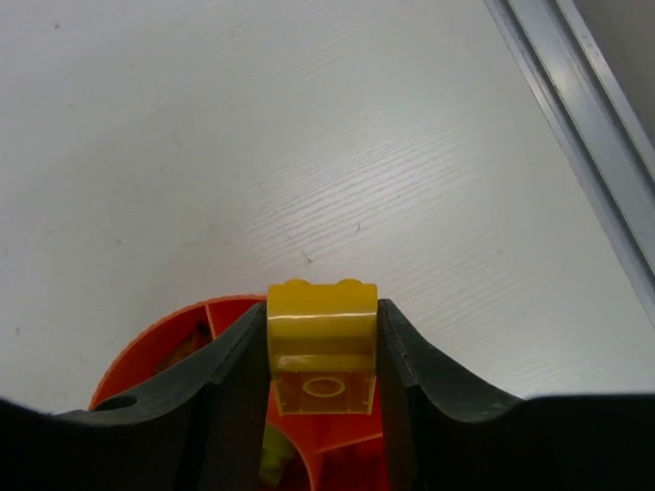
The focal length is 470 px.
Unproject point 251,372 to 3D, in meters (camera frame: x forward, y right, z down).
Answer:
(0.110, -0.018, 0.029)

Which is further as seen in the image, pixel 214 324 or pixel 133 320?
pixel 133 320

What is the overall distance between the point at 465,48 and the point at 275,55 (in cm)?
12.4

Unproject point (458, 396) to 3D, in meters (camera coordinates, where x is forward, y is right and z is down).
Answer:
(0.074, 0.021, 0.024)

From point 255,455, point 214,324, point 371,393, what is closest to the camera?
point 255,455

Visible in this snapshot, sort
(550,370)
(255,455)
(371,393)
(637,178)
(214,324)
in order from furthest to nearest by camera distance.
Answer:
(637,178), (550,370), (214,324), (371,393), (255,455)

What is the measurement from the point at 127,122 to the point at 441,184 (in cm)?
20.9

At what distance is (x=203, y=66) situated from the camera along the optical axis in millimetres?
314

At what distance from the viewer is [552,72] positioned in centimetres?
31.7

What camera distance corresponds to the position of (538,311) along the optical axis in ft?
0.95

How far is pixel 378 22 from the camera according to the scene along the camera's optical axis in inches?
12.21

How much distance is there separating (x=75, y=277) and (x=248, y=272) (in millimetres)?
113

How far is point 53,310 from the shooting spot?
1.009ft

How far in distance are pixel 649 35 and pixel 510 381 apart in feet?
0.79

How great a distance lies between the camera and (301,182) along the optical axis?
305 millimetres

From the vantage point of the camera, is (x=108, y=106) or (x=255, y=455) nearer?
(x=255, y=455)

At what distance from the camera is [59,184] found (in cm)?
31.4

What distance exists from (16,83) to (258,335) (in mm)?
306

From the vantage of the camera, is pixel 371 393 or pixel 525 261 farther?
pixel 525 261

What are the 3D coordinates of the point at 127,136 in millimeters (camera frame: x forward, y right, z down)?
(313, -131, -71)

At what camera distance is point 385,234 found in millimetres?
299

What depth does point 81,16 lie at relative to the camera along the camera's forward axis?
0.32 meters

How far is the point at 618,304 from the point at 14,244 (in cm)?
38.9
